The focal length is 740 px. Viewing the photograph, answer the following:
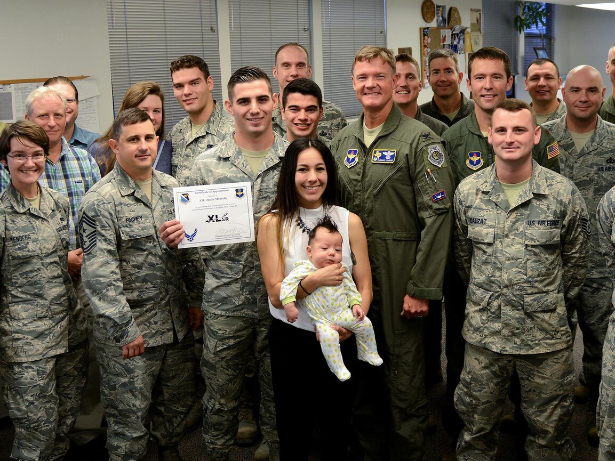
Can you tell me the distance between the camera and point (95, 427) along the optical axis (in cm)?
356

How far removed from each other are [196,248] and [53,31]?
2642 mm

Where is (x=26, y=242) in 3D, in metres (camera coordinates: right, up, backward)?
(-1.08, -0.05, -2.77)

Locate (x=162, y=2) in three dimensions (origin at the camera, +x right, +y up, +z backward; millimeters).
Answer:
(-1168, 1833, -5858)

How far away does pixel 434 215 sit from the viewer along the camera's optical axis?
2902 mm

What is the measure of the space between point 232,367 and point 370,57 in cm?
135

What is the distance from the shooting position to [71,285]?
2988mm

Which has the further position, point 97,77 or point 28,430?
point 97,77

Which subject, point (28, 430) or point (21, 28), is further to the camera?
point (21, 28)

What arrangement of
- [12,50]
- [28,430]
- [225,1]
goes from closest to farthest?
[28,430], [12,50], [225,1]

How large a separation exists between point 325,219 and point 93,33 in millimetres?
3294

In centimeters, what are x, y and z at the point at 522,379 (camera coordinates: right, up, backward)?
(82, -57, -289)

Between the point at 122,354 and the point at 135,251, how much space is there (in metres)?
0.41

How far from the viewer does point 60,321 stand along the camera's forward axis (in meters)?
2.87

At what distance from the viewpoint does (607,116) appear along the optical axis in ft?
15.4

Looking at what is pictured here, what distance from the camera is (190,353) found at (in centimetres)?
309

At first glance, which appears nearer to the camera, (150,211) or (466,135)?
(150,211)

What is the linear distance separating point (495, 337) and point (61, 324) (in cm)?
169

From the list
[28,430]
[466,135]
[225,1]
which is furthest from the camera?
[225,1]

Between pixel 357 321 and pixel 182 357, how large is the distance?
0.86m

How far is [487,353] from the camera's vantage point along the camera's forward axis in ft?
9.41

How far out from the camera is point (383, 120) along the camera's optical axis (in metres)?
3.02

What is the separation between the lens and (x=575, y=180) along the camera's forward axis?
3.70 m
